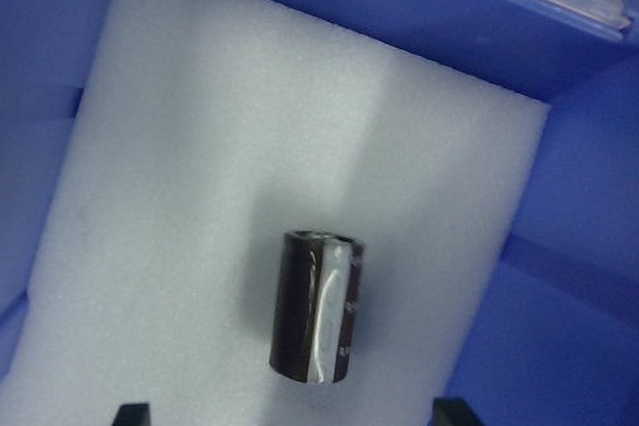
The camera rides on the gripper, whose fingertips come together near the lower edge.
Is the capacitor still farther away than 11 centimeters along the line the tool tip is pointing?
No.
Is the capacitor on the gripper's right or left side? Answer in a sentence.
To line up with the capacitor, the gripper must shift right.
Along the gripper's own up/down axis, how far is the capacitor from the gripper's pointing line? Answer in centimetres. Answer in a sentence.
In the gripper frame, the vertical correction needed to align with the capacitor is 2.9 centimeters up.
